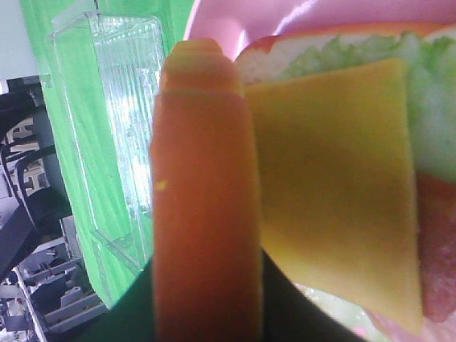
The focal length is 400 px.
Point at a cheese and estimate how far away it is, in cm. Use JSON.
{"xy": [338, 232], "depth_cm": 13.6}
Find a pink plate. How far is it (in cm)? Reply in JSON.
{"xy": [235, 15], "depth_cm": 18.2}
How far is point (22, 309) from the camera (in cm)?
349.0
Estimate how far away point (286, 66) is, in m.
0.151
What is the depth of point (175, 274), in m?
0.069
